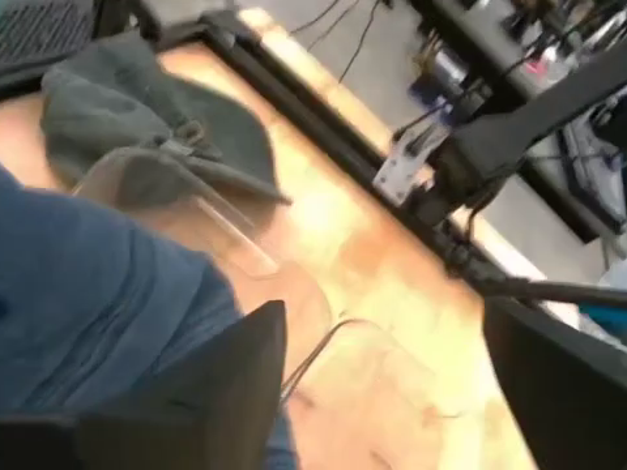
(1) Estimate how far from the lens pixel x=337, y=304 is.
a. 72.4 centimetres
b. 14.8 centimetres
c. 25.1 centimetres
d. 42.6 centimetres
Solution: d
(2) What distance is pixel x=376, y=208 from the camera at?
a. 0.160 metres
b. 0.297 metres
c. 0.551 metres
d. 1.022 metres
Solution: c
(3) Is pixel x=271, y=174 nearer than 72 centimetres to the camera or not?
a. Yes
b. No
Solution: a
